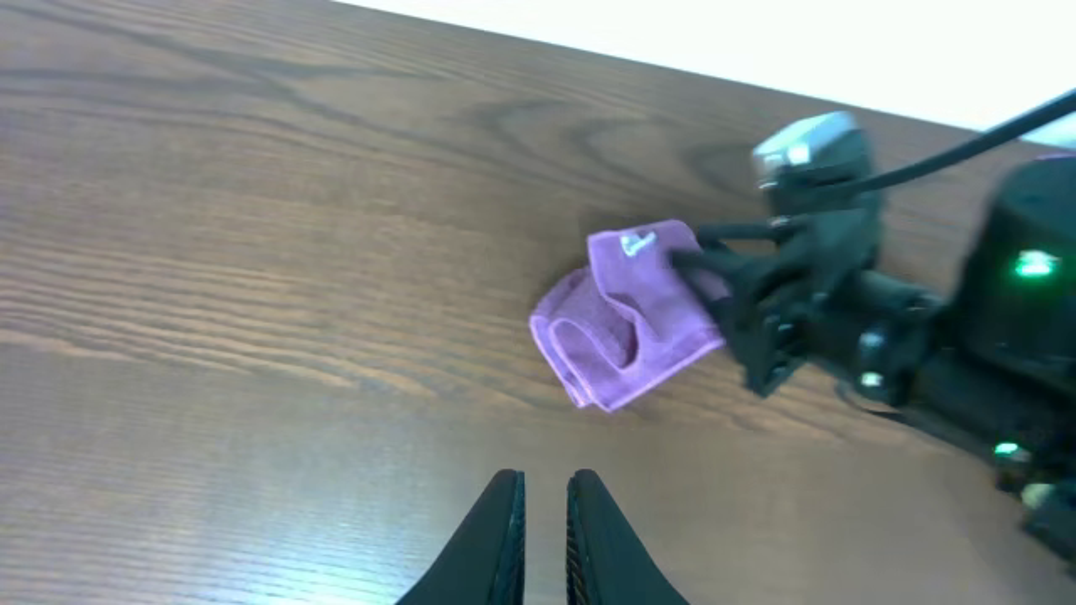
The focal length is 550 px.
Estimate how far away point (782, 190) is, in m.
0.249
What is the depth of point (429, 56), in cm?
50.6
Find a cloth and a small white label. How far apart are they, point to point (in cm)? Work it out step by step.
Cloth: at (622, 325), depth ≈ 40.4 cm
Small white label: at (632, 242), depth ≈ 40.8 cm
Offset in the image plane ≈ 6.2 cm
Depth offset = 40.8 - 40.4 = 0.4 cm
Distance = √(offset in the image plane² + depth offset²) = √(6.2² + 0.4²) = 6.2 cm
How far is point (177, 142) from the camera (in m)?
0.443
